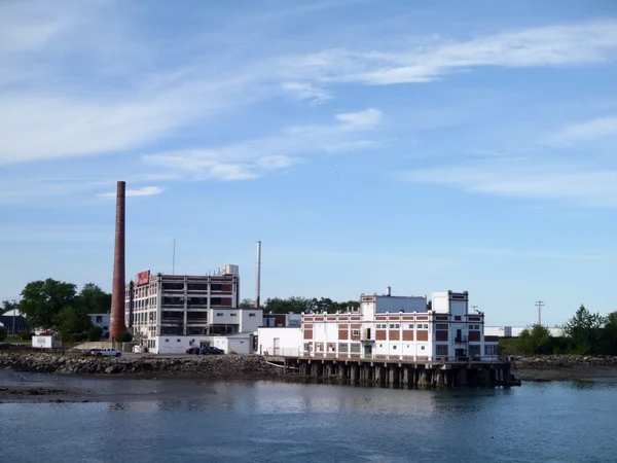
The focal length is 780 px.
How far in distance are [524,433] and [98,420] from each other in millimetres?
34722

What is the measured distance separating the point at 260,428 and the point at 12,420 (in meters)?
20.2

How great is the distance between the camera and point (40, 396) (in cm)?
7756

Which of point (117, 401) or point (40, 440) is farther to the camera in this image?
point (117, 401)

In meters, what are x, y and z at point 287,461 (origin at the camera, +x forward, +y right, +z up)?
(50.41, -1.36, -14.83)

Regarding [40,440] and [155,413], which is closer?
[40,440]

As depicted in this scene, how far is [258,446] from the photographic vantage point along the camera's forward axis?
5519cm

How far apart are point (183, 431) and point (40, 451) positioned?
11351 mm

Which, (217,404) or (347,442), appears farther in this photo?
(217,404)

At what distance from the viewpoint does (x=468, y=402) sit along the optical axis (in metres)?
78.6

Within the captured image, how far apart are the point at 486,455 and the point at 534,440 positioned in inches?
299

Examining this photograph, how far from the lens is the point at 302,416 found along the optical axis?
6906 centimetres

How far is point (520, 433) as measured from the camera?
62.6m

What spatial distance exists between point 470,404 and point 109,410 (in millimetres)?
34612

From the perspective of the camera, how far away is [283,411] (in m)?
72.2

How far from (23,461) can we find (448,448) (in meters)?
28.8

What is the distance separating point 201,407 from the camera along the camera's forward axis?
72875 mm

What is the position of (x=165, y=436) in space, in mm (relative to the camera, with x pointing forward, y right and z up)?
(57625, -10582, -15134)

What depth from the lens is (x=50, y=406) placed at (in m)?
71.1

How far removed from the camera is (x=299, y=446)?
55.5 m

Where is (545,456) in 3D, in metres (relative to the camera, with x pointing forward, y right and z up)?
(54.16, 16.43, -15.58)
